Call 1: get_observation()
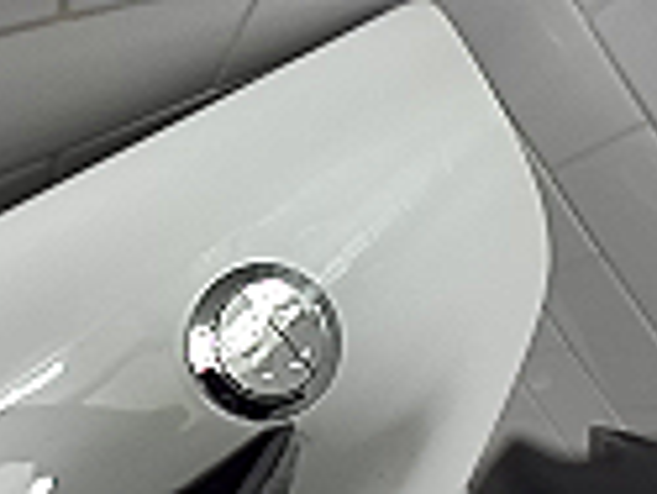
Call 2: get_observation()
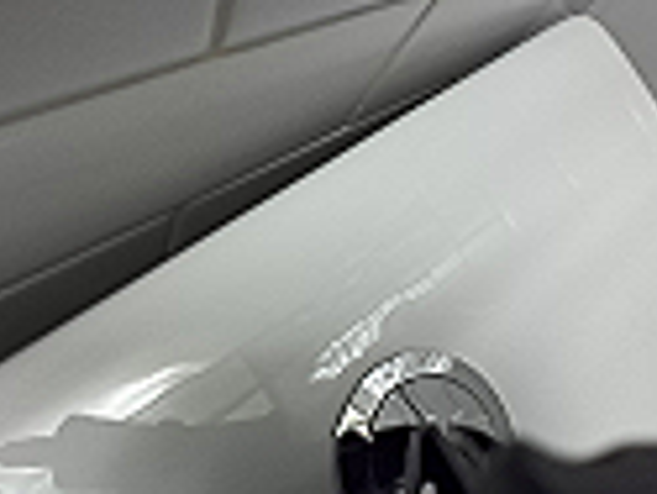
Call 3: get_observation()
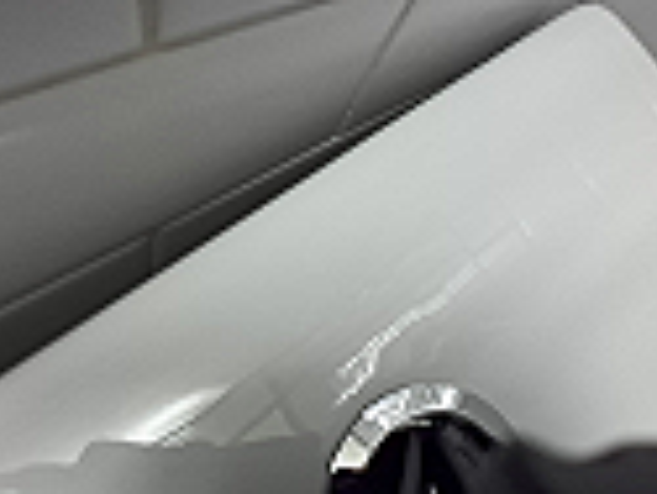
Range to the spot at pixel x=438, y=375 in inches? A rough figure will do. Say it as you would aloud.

Five inches

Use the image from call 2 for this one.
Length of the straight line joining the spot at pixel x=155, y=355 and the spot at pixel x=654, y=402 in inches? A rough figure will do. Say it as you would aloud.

Seven inches

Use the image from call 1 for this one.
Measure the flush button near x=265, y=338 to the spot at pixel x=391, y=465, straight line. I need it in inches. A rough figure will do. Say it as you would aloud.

Three inches

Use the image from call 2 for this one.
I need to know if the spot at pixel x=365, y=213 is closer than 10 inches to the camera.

Yes

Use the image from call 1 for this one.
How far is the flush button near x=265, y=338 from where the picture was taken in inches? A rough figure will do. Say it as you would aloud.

Seven inches

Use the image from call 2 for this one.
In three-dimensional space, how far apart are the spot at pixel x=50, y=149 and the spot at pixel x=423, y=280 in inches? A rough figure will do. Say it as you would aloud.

Four inches

